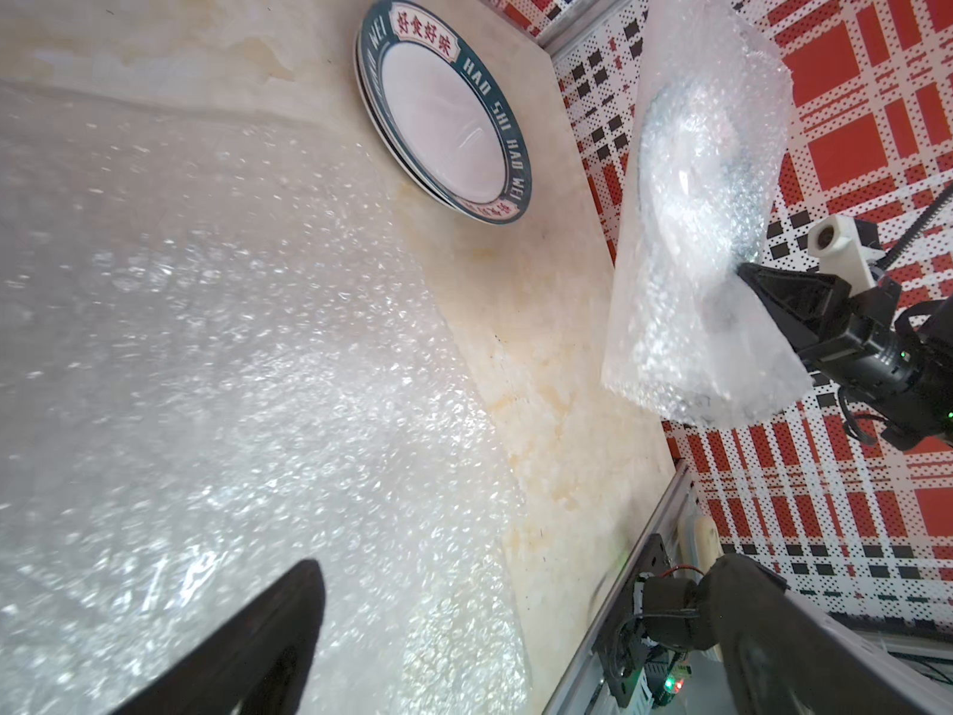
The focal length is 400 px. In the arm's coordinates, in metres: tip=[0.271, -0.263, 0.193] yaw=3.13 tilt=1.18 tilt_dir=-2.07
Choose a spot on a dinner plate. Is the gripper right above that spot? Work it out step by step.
Dinner plate: pixel (443, 117)
Where the gripper would land: (245, 581)
Offset right in the image ≈ 0.063 m
Offset up in the image ≈ 0.388 m
Image right, in the arm's axes = (cos(yaw), sin(yaw)) = (cos(3.13), sin(3.13)) = (-1.000, 0.012)
Image up, in the arm's axes = (-sin(yaw), cos(yaw)) = (-0.012, -1.000)
Move = offset right · image right + offset up · image up = 0.063 · (-1.000, 0.012) + 0.388 · (-0.012, -1.000) = (-0.068, -0.387) m
New position = tip + move = (0.271, -0.263) + (-0.068, -0.387) = (0.203, -0.650) m
Length of the move = √((-0.068)² + (-0.387)²) = 0.393 m
Lined up (within 0.02 m)? 0.393 ≥ 0.02, so no
